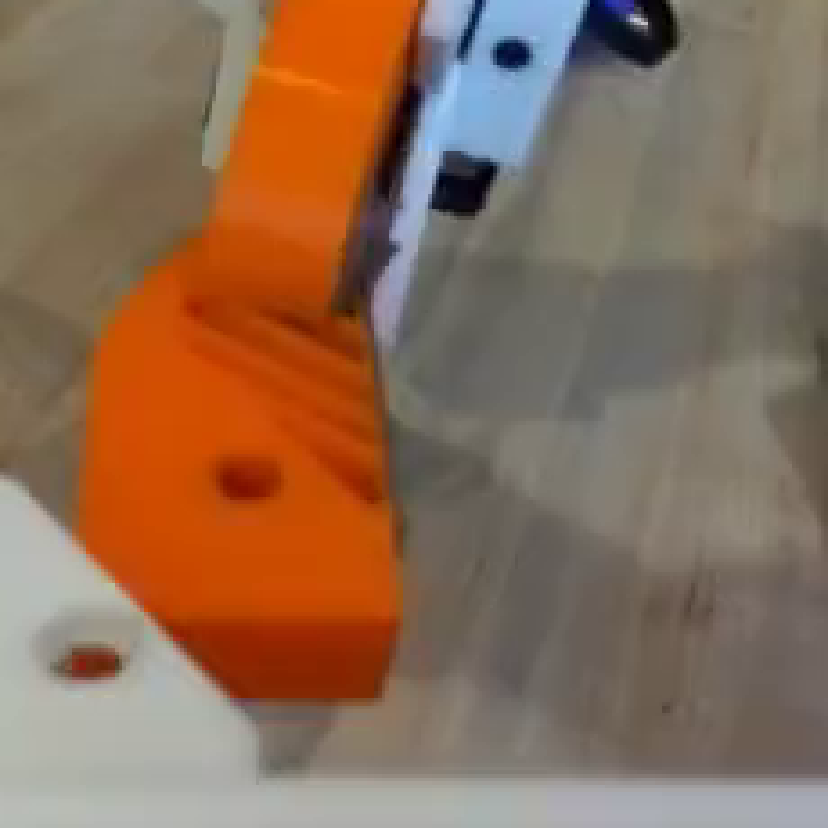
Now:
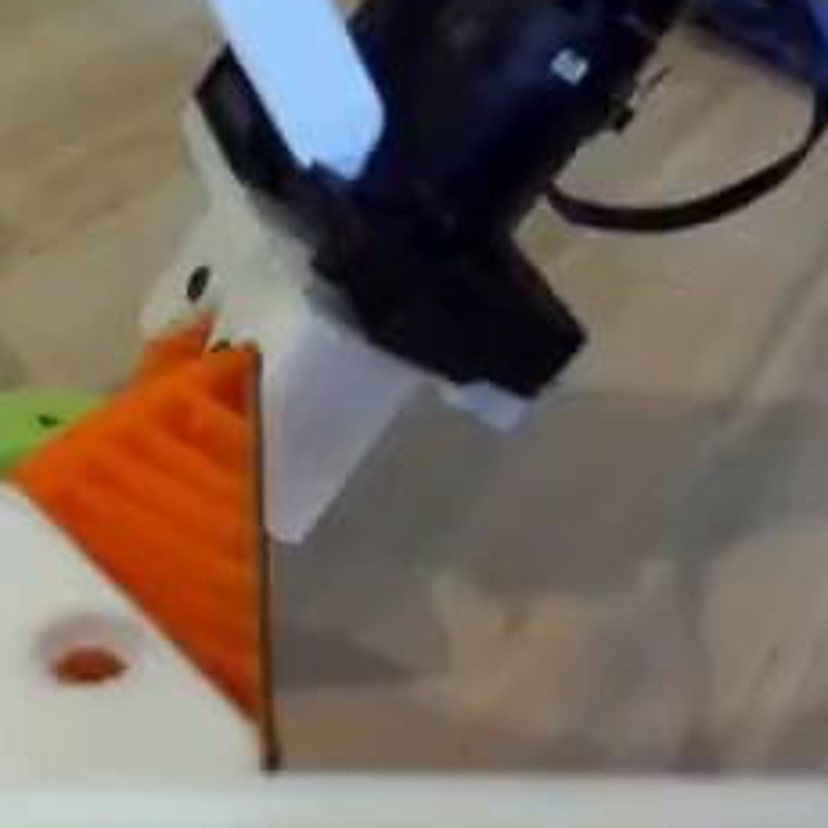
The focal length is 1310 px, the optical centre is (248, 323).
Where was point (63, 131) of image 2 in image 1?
out of view
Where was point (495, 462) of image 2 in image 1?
hidden
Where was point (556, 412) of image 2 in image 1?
hidden
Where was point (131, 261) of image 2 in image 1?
out of view
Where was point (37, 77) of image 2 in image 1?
out of view
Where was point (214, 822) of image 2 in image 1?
on the gripper
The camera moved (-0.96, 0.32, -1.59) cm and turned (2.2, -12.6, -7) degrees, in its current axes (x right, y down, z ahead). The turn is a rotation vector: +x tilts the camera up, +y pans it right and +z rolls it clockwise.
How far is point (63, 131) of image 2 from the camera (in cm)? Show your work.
Match in image 1: out of view, so can't triangulate
Estimated depth: about 54.4 cm
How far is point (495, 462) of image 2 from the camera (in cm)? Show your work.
Match in image 1: hidden, so can't triangulate
Estimated depth: about 42.3 cm
